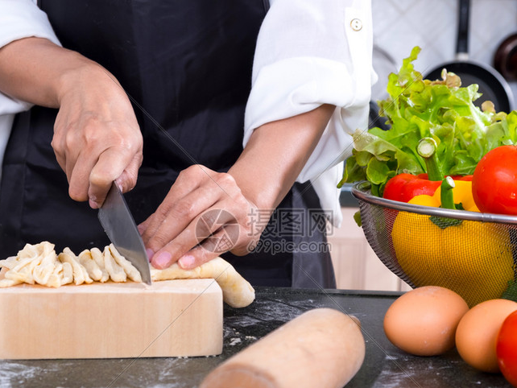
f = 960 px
Give the depth of the kitchen knife at [124, 232] relative to the camera. (Unit: inches)
28.2
Tell me the distance between the camera and the spot at [234, 12]. (Unit: inches)
35.3
Measure the straight-line distance from the spot at [148, 44] to the yellow pepper at [452, 252]. (Unit: inches)
14.3
